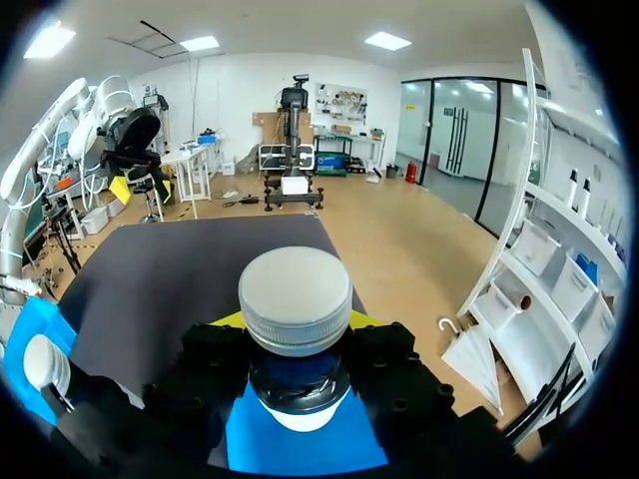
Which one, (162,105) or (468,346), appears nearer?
(468,346)

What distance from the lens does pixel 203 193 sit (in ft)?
8.493

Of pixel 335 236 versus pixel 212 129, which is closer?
pixel 335 236

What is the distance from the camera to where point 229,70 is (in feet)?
9.414

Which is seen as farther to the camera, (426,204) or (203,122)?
(203,122)

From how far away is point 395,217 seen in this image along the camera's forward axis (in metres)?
2.411

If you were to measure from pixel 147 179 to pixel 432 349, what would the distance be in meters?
3.381

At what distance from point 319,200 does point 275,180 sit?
2.474ft

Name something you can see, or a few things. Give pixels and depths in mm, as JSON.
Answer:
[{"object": "grey cap", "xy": [296, 298], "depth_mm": 71}]

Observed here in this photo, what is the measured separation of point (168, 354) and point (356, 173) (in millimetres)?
4169

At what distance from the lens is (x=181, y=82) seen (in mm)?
2733

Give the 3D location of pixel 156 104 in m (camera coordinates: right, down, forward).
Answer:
(-2.730, -2.335, 2.509)

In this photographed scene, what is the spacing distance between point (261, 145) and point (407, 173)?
9.328ft

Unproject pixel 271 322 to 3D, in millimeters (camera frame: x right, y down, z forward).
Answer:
(-12, 29, 64)

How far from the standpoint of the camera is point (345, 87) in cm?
345.7

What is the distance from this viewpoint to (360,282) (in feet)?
4.876

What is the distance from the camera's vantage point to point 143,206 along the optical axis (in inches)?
93.01

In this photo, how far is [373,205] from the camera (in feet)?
8.819
